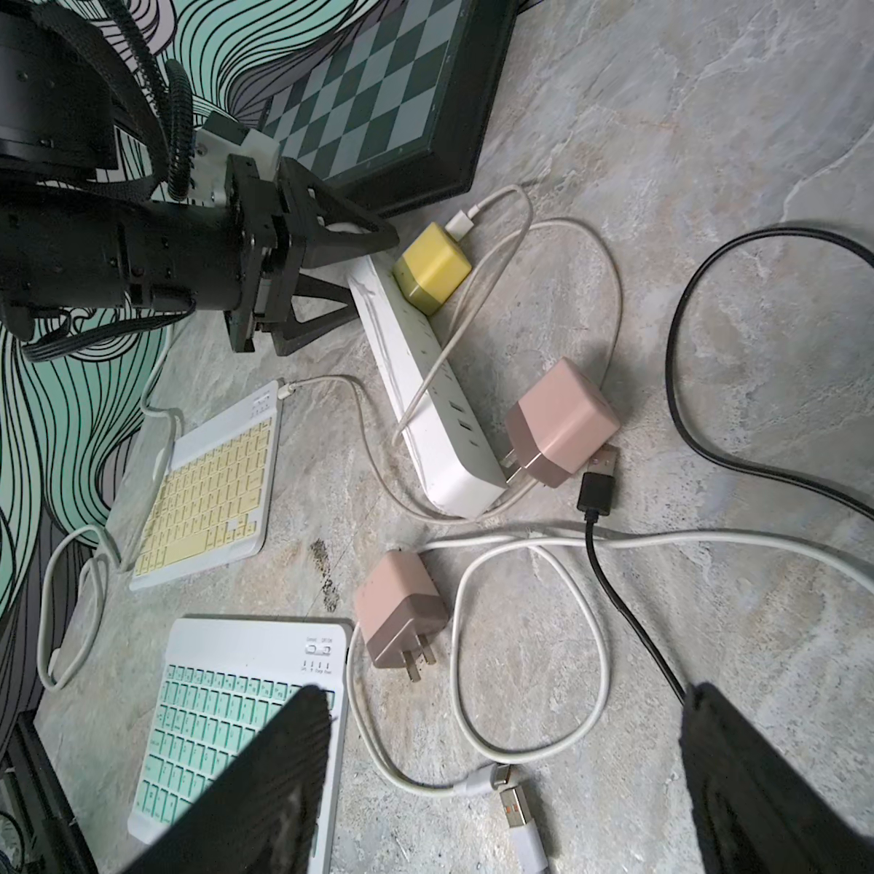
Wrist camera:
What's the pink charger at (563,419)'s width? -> Probably around 4.8 cm.
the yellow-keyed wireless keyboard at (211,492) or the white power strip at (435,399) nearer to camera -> It's the white power strip.
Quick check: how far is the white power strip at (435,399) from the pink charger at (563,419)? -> Looks like 7.4 cm.
